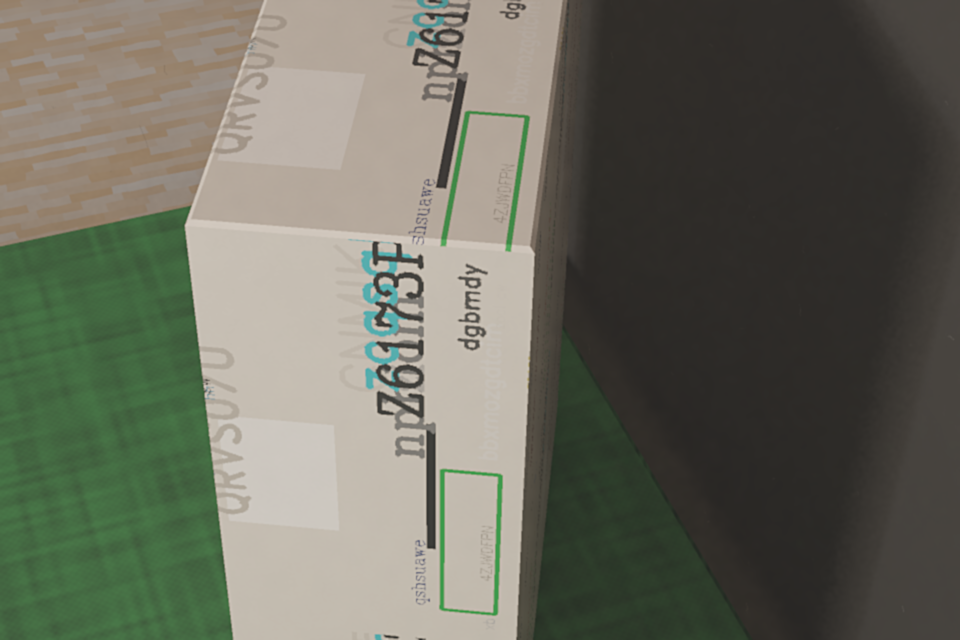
Is it the case that point (438, 421) is closer to the camera than point (558, 289)?
Answer: yes
quick q: point (458, 513) under 20 centimetres from the cam?
Answer: no
Depth estimate for point (158, 110), please. Give it in cm.
Answer: 189.1 centimetres
how far away is point (552, 243) from the camera in this shot
Give it in cm.
Answer: 38.1 centimetres
Looking at this photo, what's the depth of point (444, 527)? Give it in cm.
Answer: 33.9 centimetres
Tell me the distance from the camera to point (324, 45). Give it in cm.
Answer: 33.4 centimetres
Estimate, in the real 3D scene, the distance from point (458, 513) to point (438, 421). Give it in cm.
Answer: 2.4 centimetres
